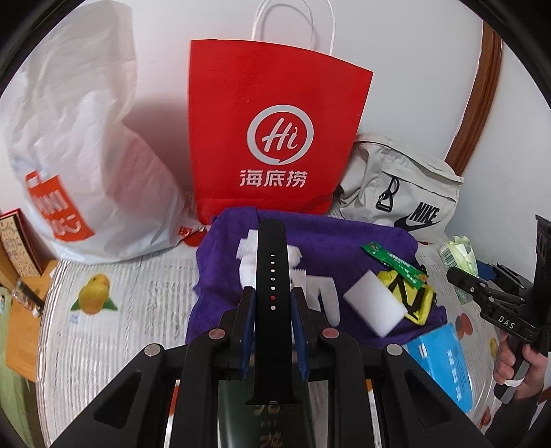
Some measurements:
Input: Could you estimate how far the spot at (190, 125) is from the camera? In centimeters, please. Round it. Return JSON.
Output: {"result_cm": 21}
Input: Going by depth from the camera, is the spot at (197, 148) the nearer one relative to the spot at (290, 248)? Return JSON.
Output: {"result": true}
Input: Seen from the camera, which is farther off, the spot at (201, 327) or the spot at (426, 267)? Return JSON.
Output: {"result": "spot at (426, 267)"}
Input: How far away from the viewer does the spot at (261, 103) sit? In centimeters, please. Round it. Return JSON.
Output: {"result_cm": 20}
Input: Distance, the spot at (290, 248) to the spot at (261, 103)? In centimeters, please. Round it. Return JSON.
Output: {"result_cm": 19}
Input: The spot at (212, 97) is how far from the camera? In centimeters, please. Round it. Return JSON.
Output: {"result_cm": 19}
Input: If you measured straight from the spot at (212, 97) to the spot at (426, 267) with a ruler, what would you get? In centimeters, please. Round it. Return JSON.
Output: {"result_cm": 47}
